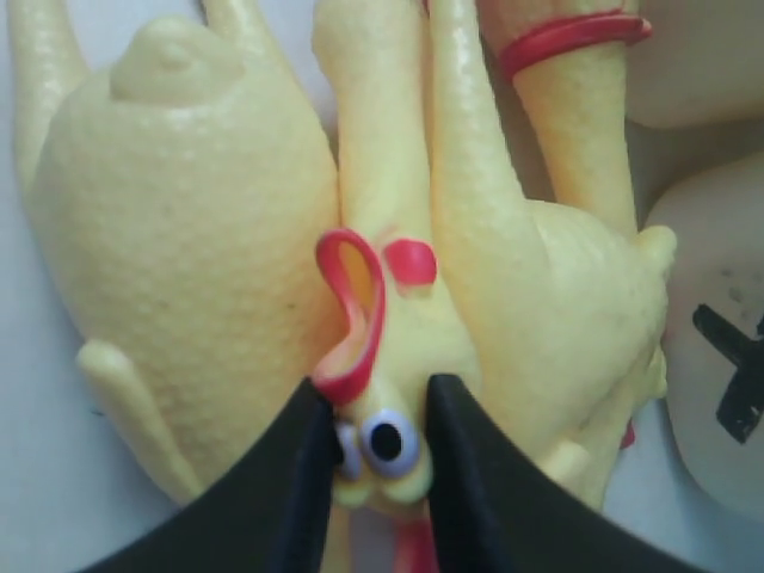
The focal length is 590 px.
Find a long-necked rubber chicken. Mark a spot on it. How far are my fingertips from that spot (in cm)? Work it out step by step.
Where the fingertips would meet: at (376, 418), depth ≈ 12.0 cm
Long-necked rubber chicken: at (197, 220), depth ≈ 12.5 cm
Forward = object depth − fingertip depth = 12.5 − 12.0 = 0.5 cm
Right of the fingertips ≈ -3.8 cm
Down from the fingertips ≈ -4.1 cm
Total distance = √(forward² + right² + down²) = √(0.5² + (-3.8)² + (-4.1)²) = 5.6 cm
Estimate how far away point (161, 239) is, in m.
0.125
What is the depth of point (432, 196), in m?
0.148
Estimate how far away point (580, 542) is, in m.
0.062
